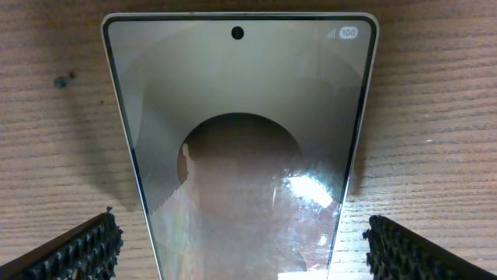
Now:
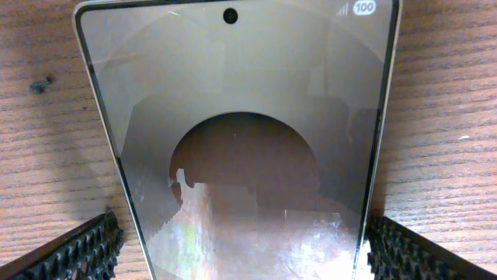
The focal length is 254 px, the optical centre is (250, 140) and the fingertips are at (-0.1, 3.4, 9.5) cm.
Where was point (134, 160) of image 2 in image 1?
[145, 151]
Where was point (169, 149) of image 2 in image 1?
[177, 143]
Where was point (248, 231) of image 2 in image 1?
[242, 215]
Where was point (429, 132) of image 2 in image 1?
[399, 136]
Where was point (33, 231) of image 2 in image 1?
[47, 210]
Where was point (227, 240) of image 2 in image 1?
[222, 222]
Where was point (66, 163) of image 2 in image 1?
[81, 150]
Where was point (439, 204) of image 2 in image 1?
[406, 196]
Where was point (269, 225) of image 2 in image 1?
[261, 210]
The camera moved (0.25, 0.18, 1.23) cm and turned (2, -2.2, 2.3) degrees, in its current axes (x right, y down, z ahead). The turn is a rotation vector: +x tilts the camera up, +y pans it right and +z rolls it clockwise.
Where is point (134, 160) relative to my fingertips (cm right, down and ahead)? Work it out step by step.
Same point in image 1: (145, 151)
Lens distortion: small
With the camera's turn undone = (145, 151) rotated by (-2, 2.2, -2.3) degrees = (157, 164)
Disparity in x = 157 - 134 = 23 px
Pixels from centre = 157 - 250 = -93 px
Depth = (focal length * move right - pixels from centre * move ahead) / disparity = (254 * 0.25 - (-93) * 1.23) / 23 = (63.5 - (-114.39)) / 23 = 177.89 / 23 = 7.7 cm
Right of the camera = (x - centre x) * depth / focal length = (134 - 250) * 7.7 / 254 = -3.5 cm
Down from the camera = (y - centre y) * depth / focal length = (160 - 140) * 7.7 / 254 = 0.6 cm
From the fingertips = (right, down, depth) - fingertips = (-3.5, 0.6, 7.7) - (-0.1, 3.4, 9.5) = (-3.4, -2.8, -1.8) cm
Is that point where the fingertips would close? no
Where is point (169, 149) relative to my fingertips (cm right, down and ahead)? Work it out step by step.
Same point in image 1: (177, 143)
Lens distortion: small
With the camera's turn undone = (177, 143) rotated by (-2, 2.2, -2.3) degrees = (188, 155)
Disparity in x = 188 - 169 = 19 px
Pixels from centre = 188 - 250 = -62 px
Depth = (focal length * move right - pixels from centre * move ahead) / disparity = (254 * 0.25 - (-62) * 1.23) / 19 = (63.5 - (-76.26)) / 19 = 139.76 / 19 = 7.4 cm
Right of the camera = (x - centre x) * depth / focal length = (169 - 250) * 7.4 / 254 = -2.4 cm
Down from the camera = (y - centre y) * depth / focal length = (149 - 140) * 7.4 / 254 = 0.3 cm
From the fingertips = (right, down, depth) - fingertips = (-2.4, 0.3, 7.4) - (-0.1, 3.4, 9.5) = (-2.3, -3.1, -2.1) cm
Is that point where the fingertips would close? no
